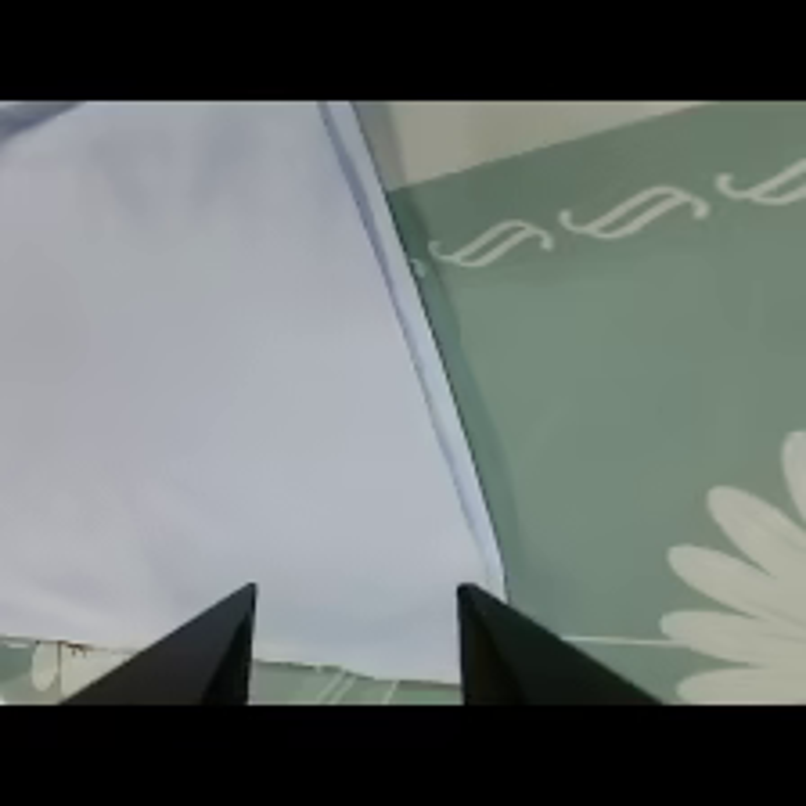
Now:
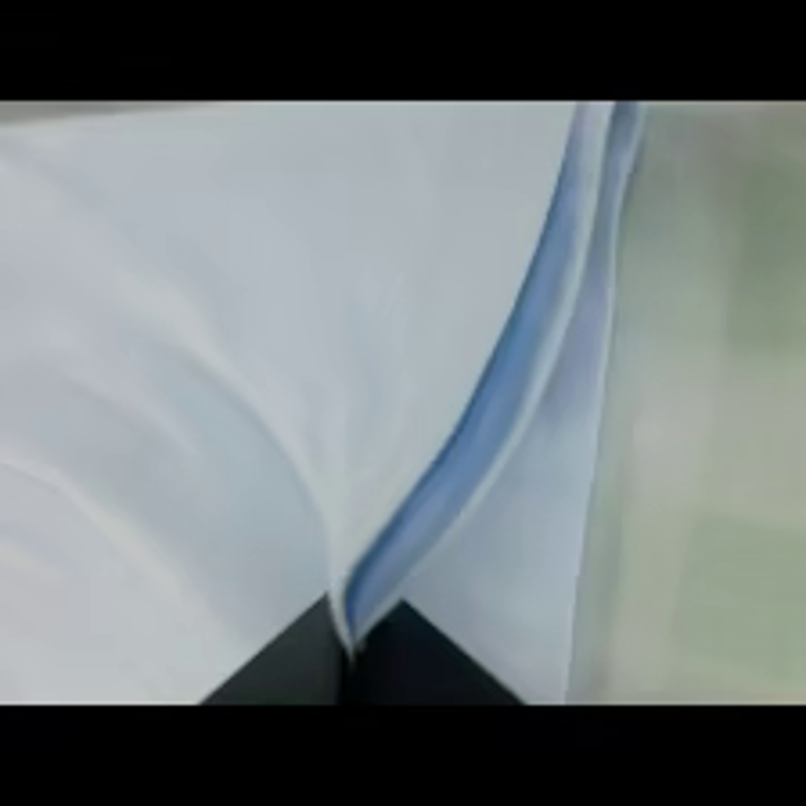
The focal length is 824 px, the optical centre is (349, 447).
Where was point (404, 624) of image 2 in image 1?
on the gripper
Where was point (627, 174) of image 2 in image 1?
out of view
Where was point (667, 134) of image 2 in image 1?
out of view
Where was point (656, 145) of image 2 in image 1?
out of view
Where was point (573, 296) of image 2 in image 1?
out of view
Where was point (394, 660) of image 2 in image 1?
on the gripper
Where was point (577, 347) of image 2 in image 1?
out of view
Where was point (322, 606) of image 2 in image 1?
on the gripper
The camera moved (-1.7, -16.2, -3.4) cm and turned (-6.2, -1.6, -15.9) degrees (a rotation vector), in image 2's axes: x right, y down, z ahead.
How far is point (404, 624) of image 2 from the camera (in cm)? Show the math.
Same point in image 1: it moves with the camera, so can't triangulate
Estimated depth ≈ 16.6 cm
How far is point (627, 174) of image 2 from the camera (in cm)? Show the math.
Same point in image 1: out of view, so can't triangulate
Estimated depth ≈ 18.8 cm
